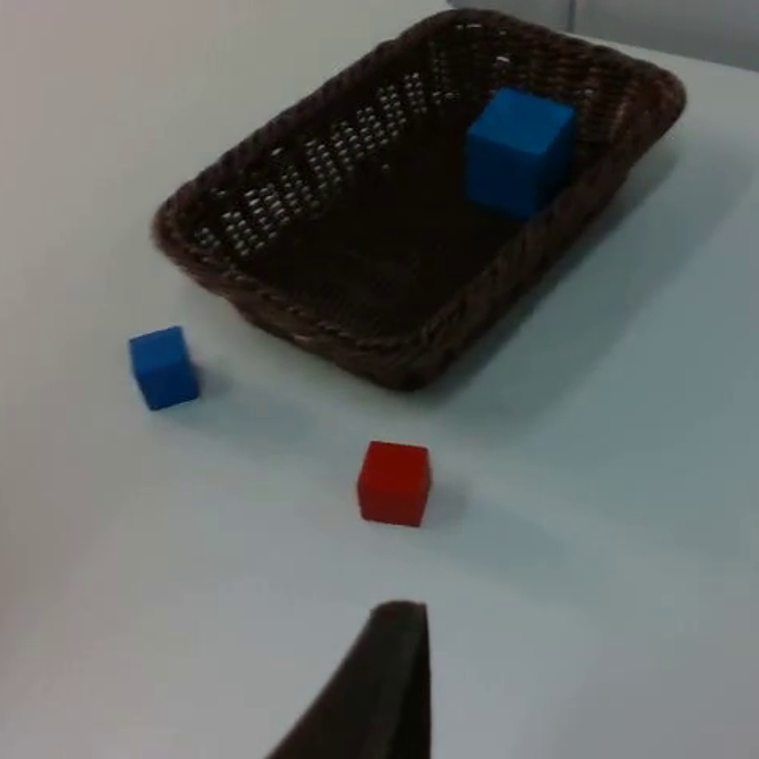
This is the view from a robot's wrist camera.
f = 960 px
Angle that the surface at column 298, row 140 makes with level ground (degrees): 71
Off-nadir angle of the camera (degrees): 43
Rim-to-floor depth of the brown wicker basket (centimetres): 5.6
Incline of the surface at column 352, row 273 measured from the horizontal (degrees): 1
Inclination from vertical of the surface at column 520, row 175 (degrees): 1
